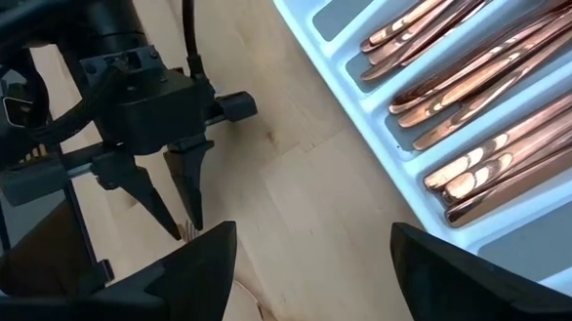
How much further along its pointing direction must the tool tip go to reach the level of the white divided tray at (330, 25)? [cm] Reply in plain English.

Along the tool axis, the white divided tray at (330, 25) sits beyond the tool tip by 20.7 cm.

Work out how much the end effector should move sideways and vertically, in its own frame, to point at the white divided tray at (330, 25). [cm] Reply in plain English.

To center the white divided tray at (330, 25) on the tool axis, the gripper moves 2.8 cm to the right and 8.4 cm up.

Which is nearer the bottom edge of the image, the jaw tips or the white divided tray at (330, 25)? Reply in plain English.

The jaw tips are closer to the bottom edge than the white divided tray at (330, 25).

